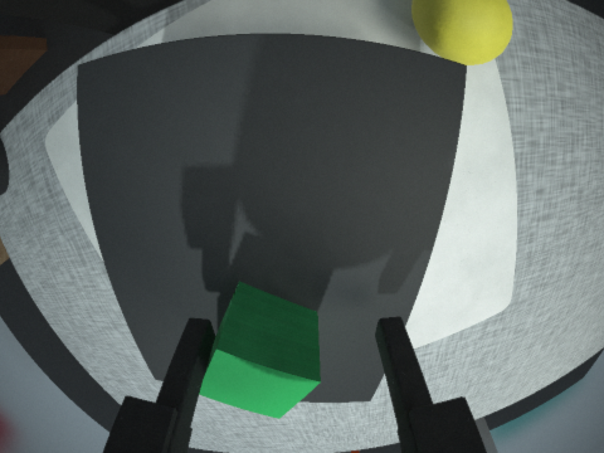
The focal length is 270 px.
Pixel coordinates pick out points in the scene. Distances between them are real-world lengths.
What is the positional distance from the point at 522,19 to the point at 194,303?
35.2 centimetres

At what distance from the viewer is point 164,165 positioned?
0.109 meters

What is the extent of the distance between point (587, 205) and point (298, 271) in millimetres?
376

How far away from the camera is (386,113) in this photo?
0.099 meters

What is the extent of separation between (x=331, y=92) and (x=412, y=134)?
0.124 ft

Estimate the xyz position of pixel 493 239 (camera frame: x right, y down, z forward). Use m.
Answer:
(0.195, 0.013, 0.225)

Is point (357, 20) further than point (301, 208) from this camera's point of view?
Yes

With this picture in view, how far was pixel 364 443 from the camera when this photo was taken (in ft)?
1.428

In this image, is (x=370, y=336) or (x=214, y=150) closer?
(x=214, y=150)

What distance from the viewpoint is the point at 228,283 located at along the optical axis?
135mm

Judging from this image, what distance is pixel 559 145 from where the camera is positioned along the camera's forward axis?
0.178 meters

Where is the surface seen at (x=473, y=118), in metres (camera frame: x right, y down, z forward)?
(0.142, -0.089, 0.178)

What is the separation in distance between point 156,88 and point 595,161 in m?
0.433

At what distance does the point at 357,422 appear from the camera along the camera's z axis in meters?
0.380

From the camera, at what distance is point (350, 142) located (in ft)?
0.343

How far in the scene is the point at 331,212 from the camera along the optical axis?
11.8 centimetres

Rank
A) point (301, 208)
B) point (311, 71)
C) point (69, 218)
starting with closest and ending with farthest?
point (311, 71) < point (301, 208) < point (69, 218)
